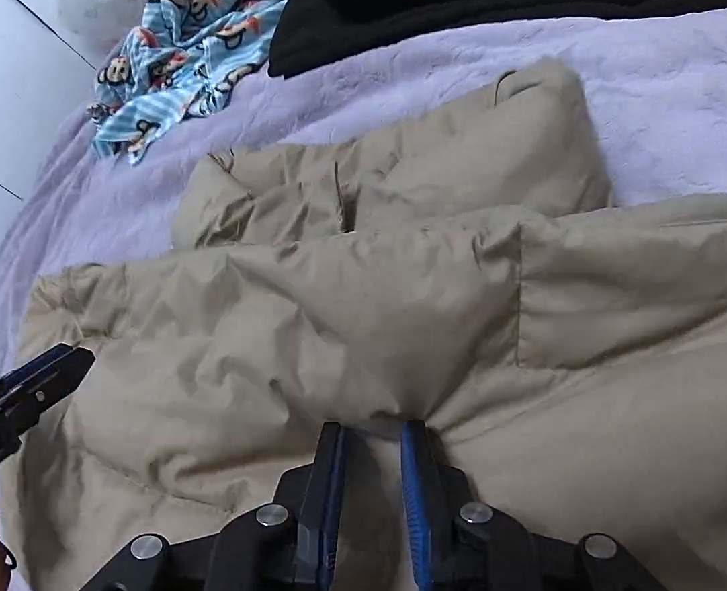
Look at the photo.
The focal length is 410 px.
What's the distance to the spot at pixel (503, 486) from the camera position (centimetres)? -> 9.4 centimetres.
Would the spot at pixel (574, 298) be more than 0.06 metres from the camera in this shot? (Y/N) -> Y.
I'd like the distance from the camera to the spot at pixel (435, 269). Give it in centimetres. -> 11.1 centimetres.
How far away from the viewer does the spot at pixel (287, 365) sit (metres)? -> 0.121 metres.
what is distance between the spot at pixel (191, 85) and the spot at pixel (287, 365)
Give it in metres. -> 0.440 metres.
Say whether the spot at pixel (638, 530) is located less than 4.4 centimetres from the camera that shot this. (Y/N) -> N.
